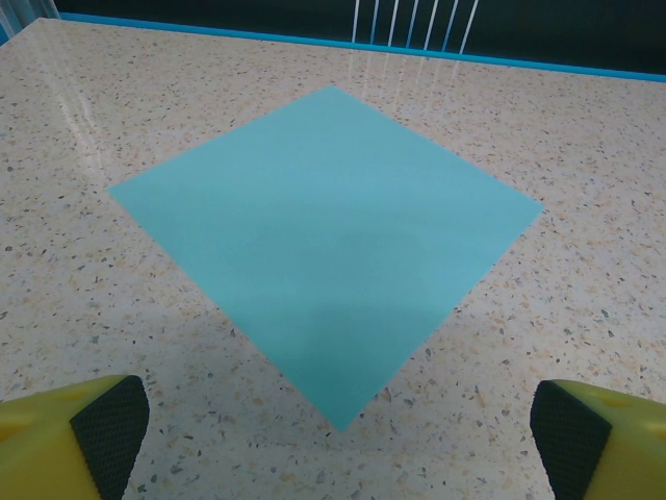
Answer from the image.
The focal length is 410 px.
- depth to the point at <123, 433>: 85 millimetres
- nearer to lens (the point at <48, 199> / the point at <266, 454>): The point at <266, 454>
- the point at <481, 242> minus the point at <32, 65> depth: -90 millimetres
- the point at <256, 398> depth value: 168 millimetres
